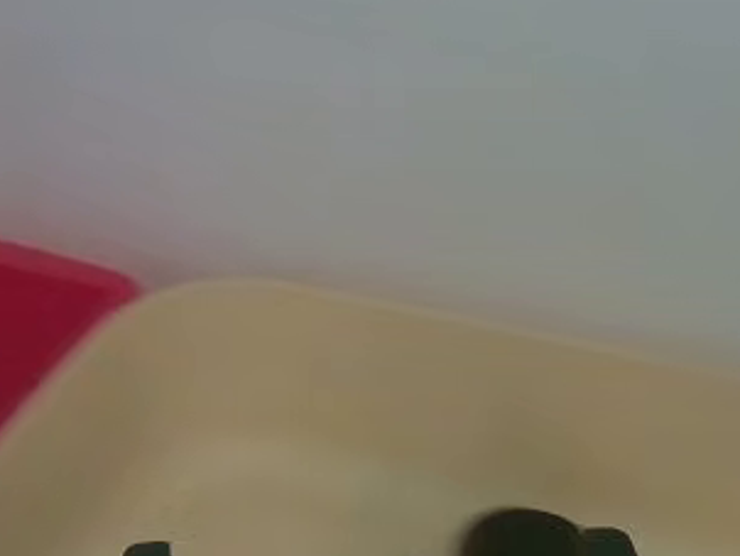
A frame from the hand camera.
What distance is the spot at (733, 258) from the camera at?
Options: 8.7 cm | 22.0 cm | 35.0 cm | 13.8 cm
35.0 cm
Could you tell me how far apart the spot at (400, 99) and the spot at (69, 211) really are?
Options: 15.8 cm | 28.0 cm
15.8 cm
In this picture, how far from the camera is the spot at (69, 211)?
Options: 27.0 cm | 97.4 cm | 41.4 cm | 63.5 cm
41.4 cm
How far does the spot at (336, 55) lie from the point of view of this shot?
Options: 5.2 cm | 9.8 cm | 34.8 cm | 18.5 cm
34.8 cm
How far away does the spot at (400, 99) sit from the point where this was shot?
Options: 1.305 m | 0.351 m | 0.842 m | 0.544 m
0.351 m
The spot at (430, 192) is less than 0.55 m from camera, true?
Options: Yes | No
Yes
